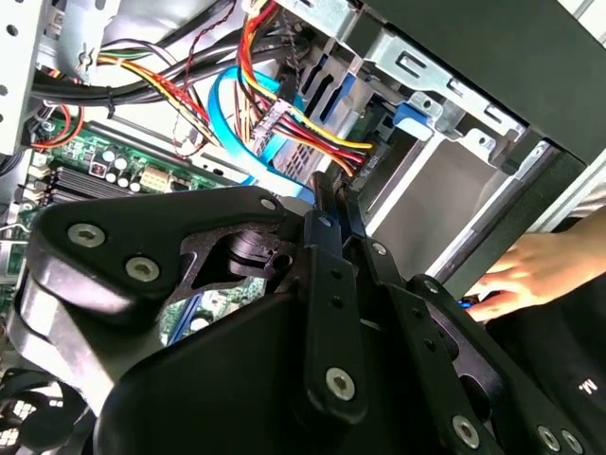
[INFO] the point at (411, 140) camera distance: 17.1 centimeters.
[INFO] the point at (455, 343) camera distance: 10.6 centimeters.
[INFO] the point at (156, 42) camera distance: 26.1 centimeters.
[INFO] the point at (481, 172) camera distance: 21.1 centimeters.
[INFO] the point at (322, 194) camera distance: 14.2 centimeters.
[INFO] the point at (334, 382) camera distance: 6.5 centimeters.
